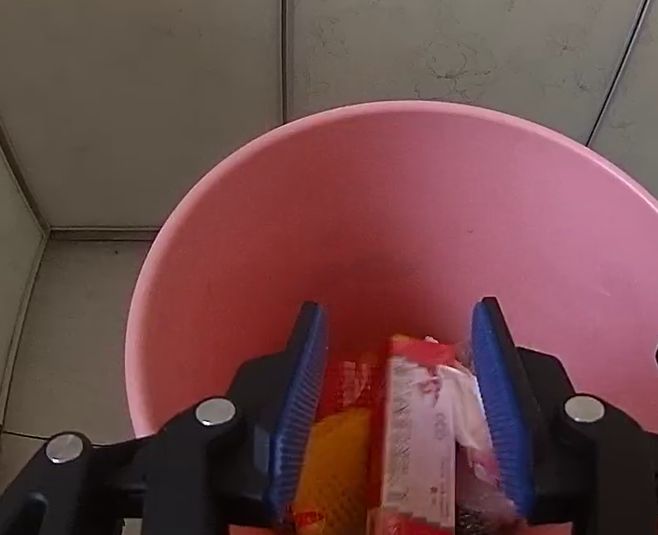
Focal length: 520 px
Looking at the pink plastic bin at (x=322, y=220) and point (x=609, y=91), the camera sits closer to the pink plastic bin at (x=322, y=220).
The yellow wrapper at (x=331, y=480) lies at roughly 25 cm from the camera.
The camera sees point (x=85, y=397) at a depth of 62 cm.
